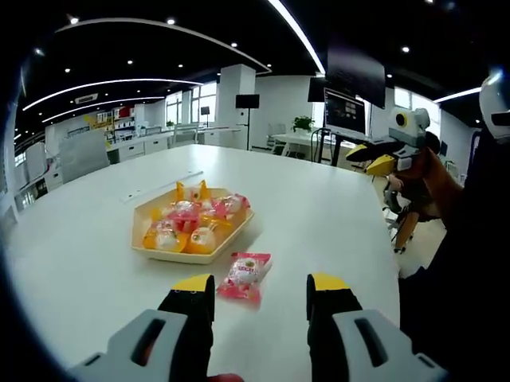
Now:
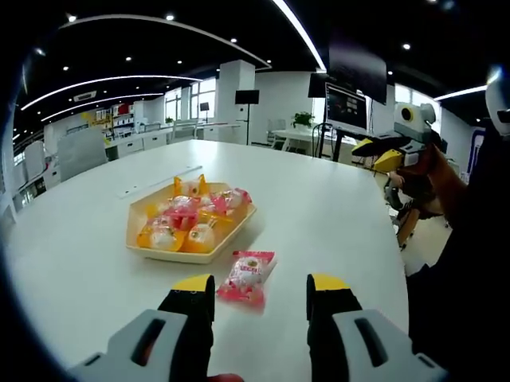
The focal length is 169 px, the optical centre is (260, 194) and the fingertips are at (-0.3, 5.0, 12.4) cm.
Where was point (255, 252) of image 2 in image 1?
[252, 254]
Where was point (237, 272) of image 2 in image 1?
[236, 272]
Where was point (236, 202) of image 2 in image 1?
[235, 207]
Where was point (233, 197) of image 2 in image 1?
[232, 203]
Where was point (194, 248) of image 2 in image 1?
[196, 250]
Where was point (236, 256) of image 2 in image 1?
[234, 257]
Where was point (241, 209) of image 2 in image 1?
[240, 214]
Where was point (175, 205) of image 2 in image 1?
[178, 210]
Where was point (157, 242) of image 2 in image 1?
[162, 244]
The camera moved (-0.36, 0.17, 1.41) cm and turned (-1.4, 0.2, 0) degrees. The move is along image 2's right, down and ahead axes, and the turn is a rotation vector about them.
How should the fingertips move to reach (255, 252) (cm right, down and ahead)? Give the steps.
Match in image 1: (252, 254)
Lens distortion: small
Corrected for the turn = (252, 254) rotated by (1.4, -0.2, 0) degrees = (251, 249)
Parallax in x = 251 - 255 = -4 px, too small to triangulate
Depth ≈ 19.2 cm
Right of the camera ≈ -0.6 cm
Down from the camera ≈ 7.0 cm
Offset = (right, down, depth) - fingertips = (-0.6, 7.0, 19.2) - (-0.3, 5.0, 12.4) = (-0.3, 2.0, 6.8) cm
Between the fingers? no
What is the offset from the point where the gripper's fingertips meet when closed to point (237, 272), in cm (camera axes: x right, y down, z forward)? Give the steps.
Match in image 1: (236, 272)
Lens distortion: small
Corrected for the turn = (236, 272) rotated by (1.4, -0.2, 0) degrees = (236, 267)
Parallax in y = 267 - 272 = -5 px, too small to triangulate
Depth ≈ 16.0 cm
Right of the camera ≈ -2.3 cm
Down from the camera ≈ 8.1 cm
Offset = (right, down, depth) - fingertips = (-2.3, 8.1, 16.0) - (-0.3, 5.0, 12.4) = (-2.0, 3.1, 3.6) cm
Between the fingers? no
